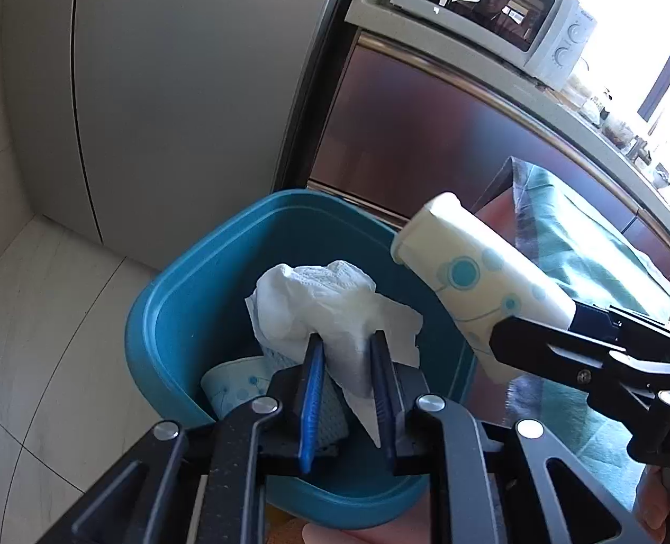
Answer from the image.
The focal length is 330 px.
Point (491,393) vs point (490,350): is the first one nearer the camera? no
dist point (490,350) to point (271,1)? Round it. about 19 inches
does point (207,278) exceed 13 inches in distance from the camera no
Checking: how far is point (509,39) from my camera right now? Round it. about 20 inches
How far is point (92,383) from where the picture was taken? Round it. about 25 inches
Is point (271,1) nearer to the camera than point (578,287), or the other way round? point (578,287)
Could you work out the distance between point (491,393) and point (578,287)? Round it. about 5 inches
